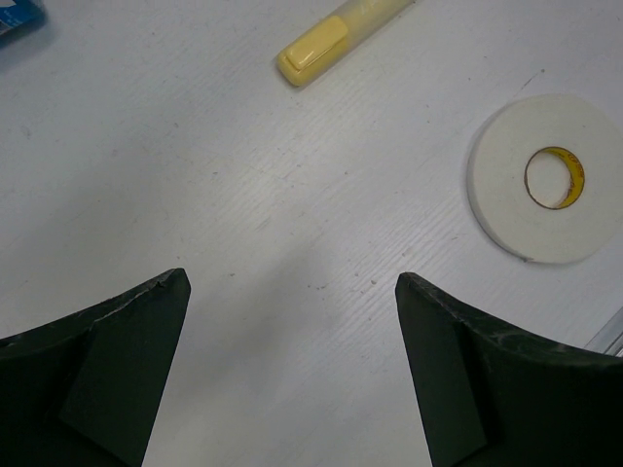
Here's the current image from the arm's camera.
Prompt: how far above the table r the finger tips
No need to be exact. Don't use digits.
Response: Nine centimetres

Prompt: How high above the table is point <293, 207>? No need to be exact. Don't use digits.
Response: Zero centimetres

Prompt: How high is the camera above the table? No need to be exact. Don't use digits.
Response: Twenty-four centimetres

